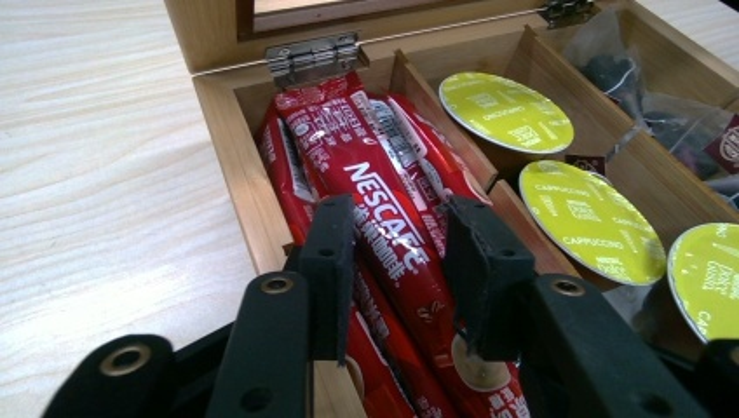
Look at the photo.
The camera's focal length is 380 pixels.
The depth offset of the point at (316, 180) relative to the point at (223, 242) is -6.1cm.
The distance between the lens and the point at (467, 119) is 13.2cm.
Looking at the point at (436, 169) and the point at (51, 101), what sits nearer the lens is the point at (436, 169).
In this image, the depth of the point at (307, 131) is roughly 12.5cm.
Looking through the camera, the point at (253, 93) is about 13.8cm away.
